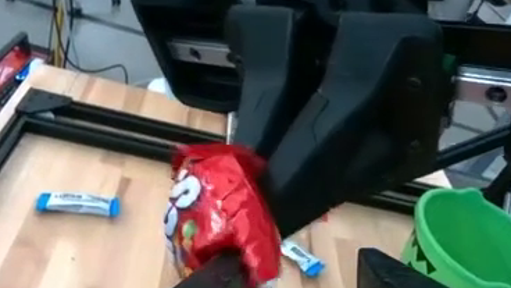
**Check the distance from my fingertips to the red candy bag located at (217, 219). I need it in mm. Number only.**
24

